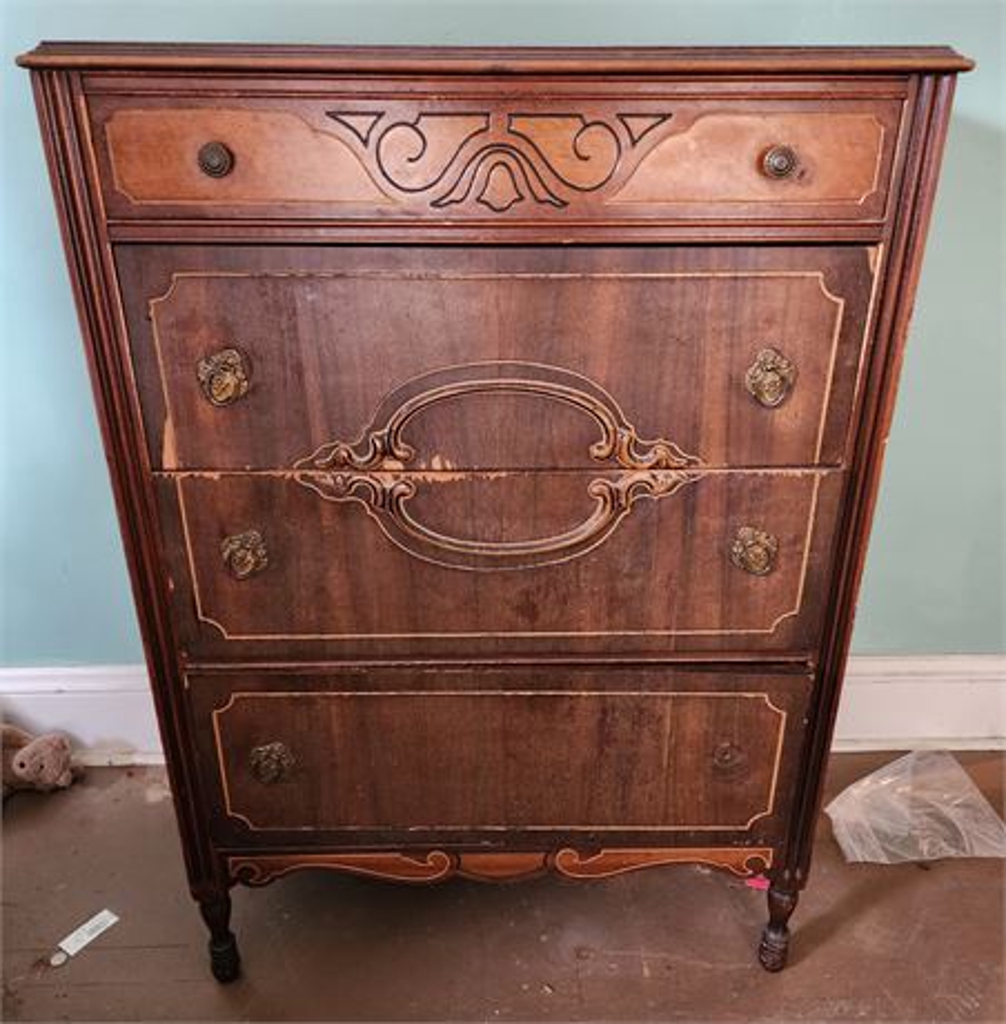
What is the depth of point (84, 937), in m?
1.55
